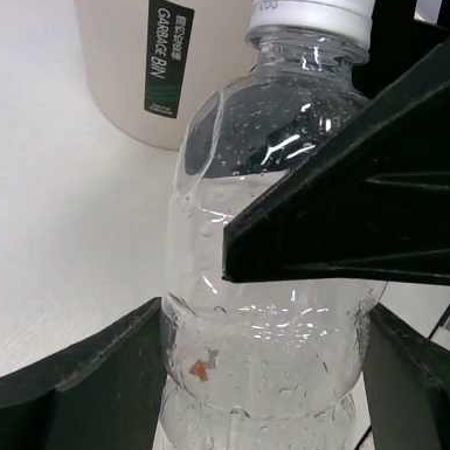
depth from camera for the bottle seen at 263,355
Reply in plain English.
It's 123 mm away.

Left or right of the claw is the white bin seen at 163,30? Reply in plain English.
Left, that's it.

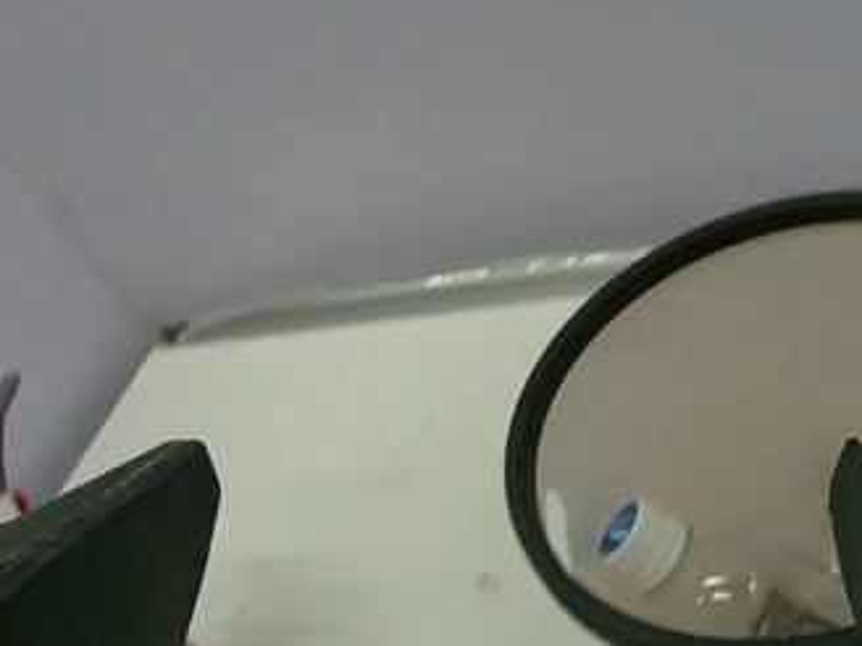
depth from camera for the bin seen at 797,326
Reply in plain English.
It's 411 mm away.

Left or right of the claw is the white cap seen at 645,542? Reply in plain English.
Right, that's it.

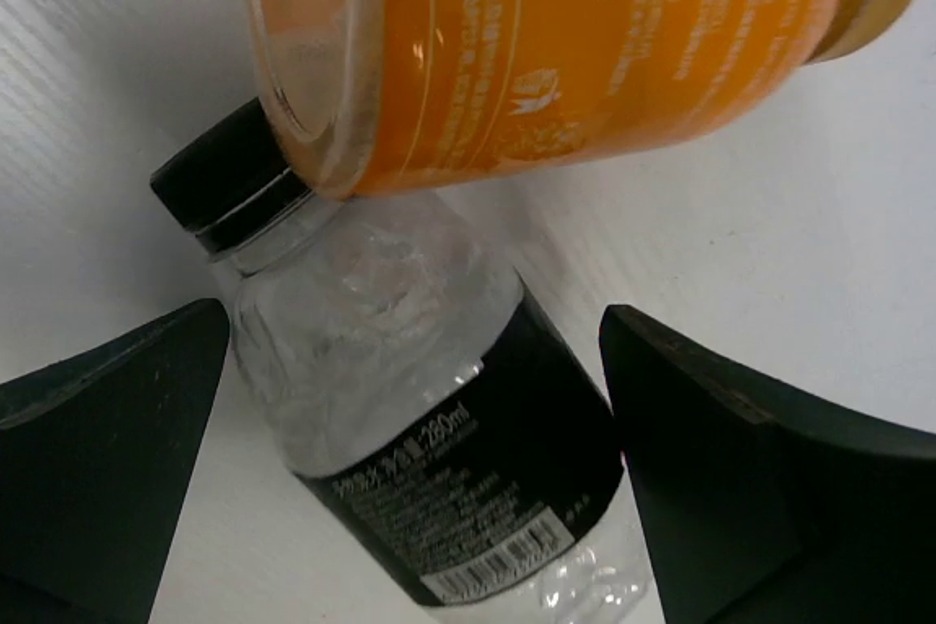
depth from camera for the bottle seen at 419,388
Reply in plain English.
It's 112 mm away.

